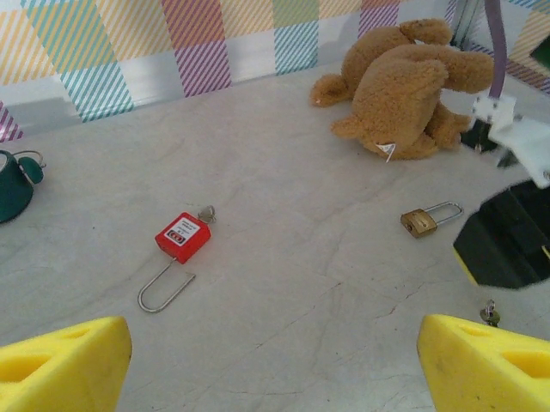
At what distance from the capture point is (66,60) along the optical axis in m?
0.491

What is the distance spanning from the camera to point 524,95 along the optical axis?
1.797 feet

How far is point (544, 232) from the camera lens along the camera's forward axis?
0.204m

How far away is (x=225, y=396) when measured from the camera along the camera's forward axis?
0.270m

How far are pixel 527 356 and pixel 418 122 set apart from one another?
386mm

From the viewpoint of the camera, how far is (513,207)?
0.216 metres

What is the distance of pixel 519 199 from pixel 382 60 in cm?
28.0

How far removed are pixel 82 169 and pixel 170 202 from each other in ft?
0.508

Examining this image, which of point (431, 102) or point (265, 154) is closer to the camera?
point (431, 102)

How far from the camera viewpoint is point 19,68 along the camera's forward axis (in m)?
0.476

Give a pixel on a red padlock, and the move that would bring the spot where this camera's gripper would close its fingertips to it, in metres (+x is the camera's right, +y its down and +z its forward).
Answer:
(182, 238), offset (-0.093, -0.003, 0.261)

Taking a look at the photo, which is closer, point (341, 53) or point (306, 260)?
point (306, 260)

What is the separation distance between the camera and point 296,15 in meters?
0.579

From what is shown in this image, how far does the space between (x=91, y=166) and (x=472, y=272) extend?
0.474 meters

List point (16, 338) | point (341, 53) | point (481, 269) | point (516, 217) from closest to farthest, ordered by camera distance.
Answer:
point (516, 217) → point (481, 269) → point (16, 338) → point (341, 53)

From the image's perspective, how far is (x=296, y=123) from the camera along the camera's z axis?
0.521 meters

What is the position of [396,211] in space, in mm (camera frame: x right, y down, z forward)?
(147, 5, 392)

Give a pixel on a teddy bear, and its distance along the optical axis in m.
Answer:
(404, 86), 0.381 m

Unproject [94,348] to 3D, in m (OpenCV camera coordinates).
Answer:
(-0.040, 0.032, 0.076)
